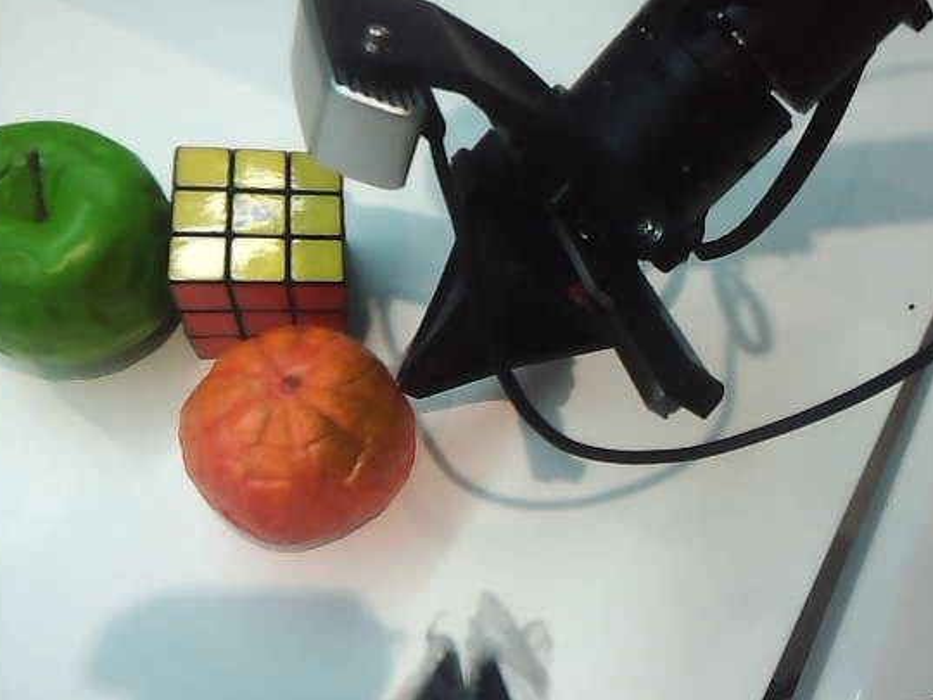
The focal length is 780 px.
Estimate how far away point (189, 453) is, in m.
0.24
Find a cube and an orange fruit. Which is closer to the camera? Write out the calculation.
Cube: at (256, 220), depth ≈ 27.2 cm
Orange fruit: at (298, 424), depth ≈ 23.7 cm
Depths: 23.7 < 27.2
Closer: orange fruit
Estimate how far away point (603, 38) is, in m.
0.43
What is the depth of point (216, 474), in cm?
23.6
